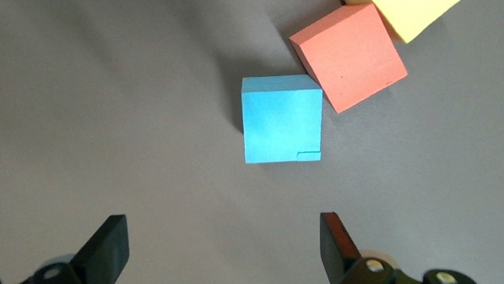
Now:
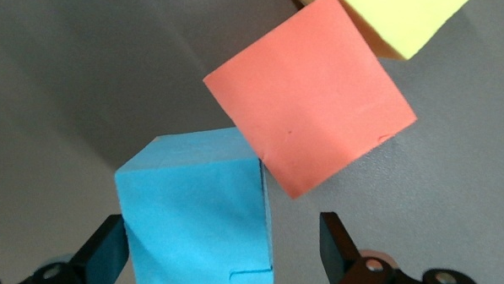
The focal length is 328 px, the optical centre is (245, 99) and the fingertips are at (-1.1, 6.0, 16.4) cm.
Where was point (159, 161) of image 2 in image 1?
[262, 88]
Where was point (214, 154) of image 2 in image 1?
[293, 86]
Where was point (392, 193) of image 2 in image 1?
[384, 123]
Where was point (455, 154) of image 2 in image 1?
[424, 101]
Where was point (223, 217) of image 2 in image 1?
[297, 121]
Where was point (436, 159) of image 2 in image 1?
[413, 104]
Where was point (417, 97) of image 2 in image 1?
[407, 65]
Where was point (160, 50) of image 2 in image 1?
[255, 22]
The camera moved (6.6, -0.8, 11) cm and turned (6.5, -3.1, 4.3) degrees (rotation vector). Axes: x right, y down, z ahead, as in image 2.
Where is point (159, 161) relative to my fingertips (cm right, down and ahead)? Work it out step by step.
Match in image 1: (262, 88)
Lens distortion: small
Without the rotation = (262, 88) rotated by (-6.5, 3.1, -4.3) degrees = (280, 123)
Disparity in x = 280 - 159 = 121 px
Pixels from centre = 280 - 245 = 35 px
Depth = (focal length * move right - pixels from centre * move ahead) / disparity = (328 * 6.6 - 35 * 11) / 121 = (2164.8 - 385) / 121 = 1779.8 / 121 = 14.7 cm
Right of the camera = (x - centre x) * depth / focal length = (159 - 245) * 14.7 / 328 = -3.9 cm
Down from the camera = (y - centre y) * depth / focal length = (161 - 99) * 14.7 / 328 = 2.8 cm
Offset = (right, down, depth) - fingertips = (-3.9, 2.8, 14.7) - (-1.1, 6.0, 16.4) = (-2.8, -3.2, -1.7) cm
Is that point where the fingertips would close? no
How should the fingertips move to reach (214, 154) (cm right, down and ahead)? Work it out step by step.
Match in image 1: (293, 86)
Lens distortion: small
Without the rotation = (293, 86) rotated by (-6.5, 3.1, -4.3) degrees = (312, 119)
Disparity in x = 312 - 214 = 98 px
Pixels from centre = 312 - 245 = 67 px
Depth = (focal length * move right - pixels from centre * move ahead) / disparity = (328 * 6.6 - 67 * 11) / 98 = (2164.8 - 737) / 98 = 1427.8 / 98 = 14.6 cm
Right of the camera = (x - centre x) * depth / focal length = (214 - 245) * 14.6 / 328 = -1.4 cm
Down from the camera = (y - centre y) * depth / focal length = (154 - 99) * 14.6 / 328 = 2.4 cm
Offset = (right, down, depth) - fingertips = (-1.4, 2.4, 14.6) - (-1.1, 6.0, 16.4) = (-0.3, -3.6, -1.8) cm
Is that point where the fingertips would close? no
